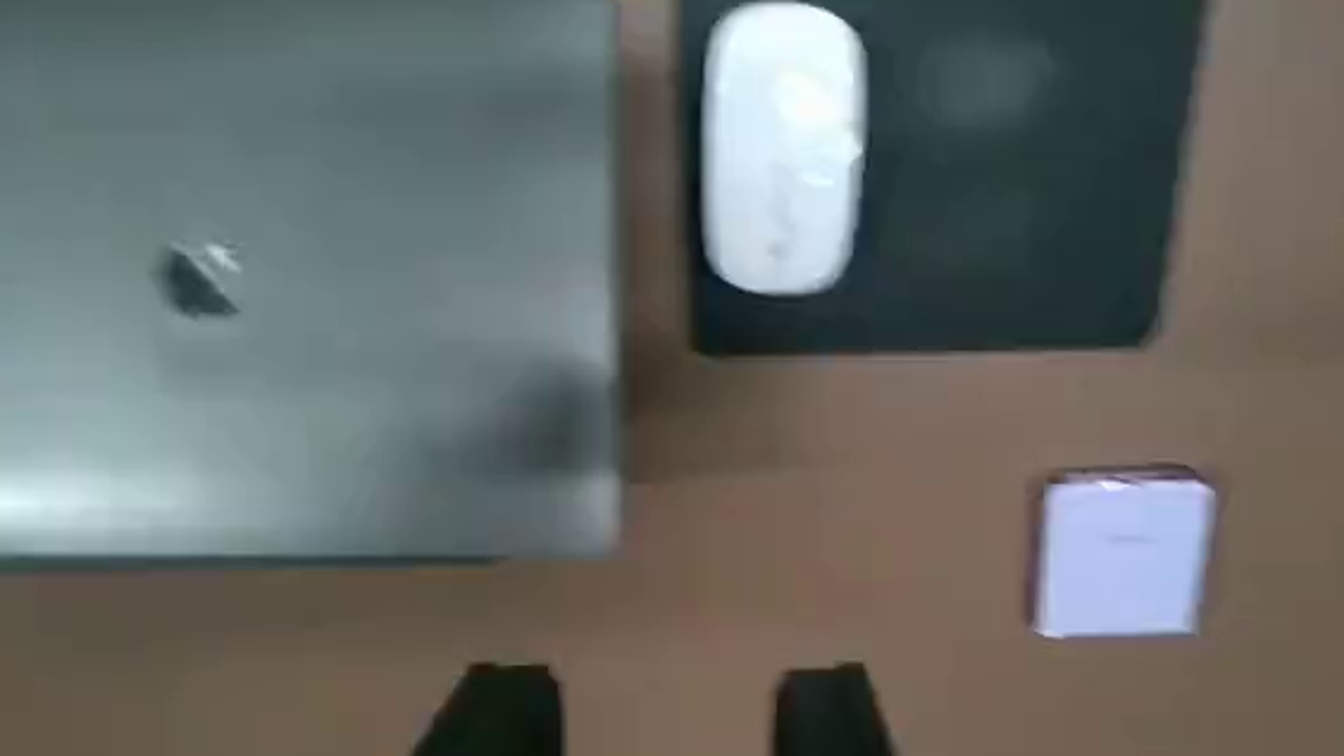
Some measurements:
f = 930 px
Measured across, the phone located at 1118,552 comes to 0.082 metres.
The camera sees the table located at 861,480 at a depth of 0.438 metres.
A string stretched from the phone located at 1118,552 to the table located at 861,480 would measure 0.126 metres.
